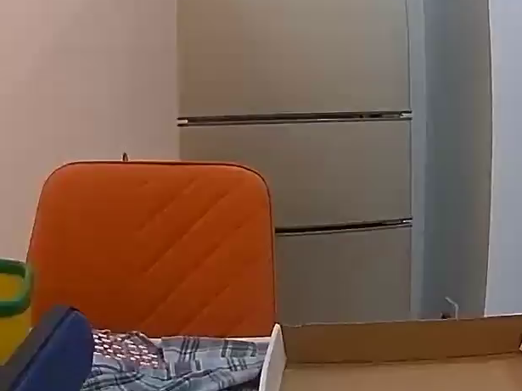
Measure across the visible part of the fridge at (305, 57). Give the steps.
Actual size ≈ 51.3 cm
Edge pixels: (178, 60), (407, 55)
Apparent size = √((407 − 178)² + (60 − 55)²) = 229 px
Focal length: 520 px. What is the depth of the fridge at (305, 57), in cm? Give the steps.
Depth = focal length × actual size ÷ apparent size = 520 × 51.3 ÷ 229 = 116.5 cm
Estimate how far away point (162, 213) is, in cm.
63.7
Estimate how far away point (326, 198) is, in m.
1.154
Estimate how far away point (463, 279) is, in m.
1.461
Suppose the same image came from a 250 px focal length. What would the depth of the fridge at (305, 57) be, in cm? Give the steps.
Depth = focal length × actual size ÷ apparent size = 250 × 51.3 ÷ 229 = 56.0 cm
